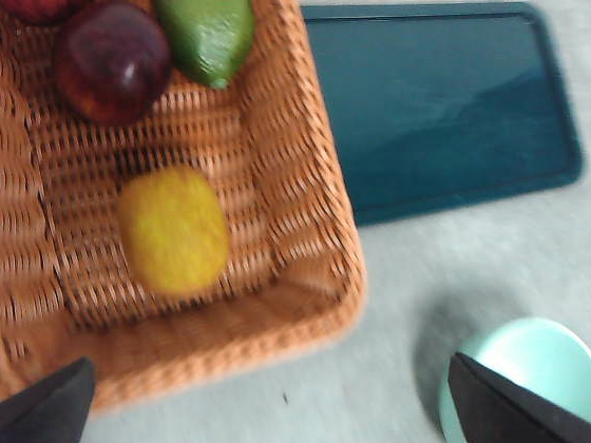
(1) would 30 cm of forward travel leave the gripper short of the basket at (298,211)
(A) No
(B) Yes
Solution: A
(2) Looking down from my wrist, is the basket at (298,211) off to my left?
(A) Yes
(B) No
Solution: B
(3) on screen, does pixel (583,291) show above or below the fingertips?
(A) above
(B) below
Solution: A
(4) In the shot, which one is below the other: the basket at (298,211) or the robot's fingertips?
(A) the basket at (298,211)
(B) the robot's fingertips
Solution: B
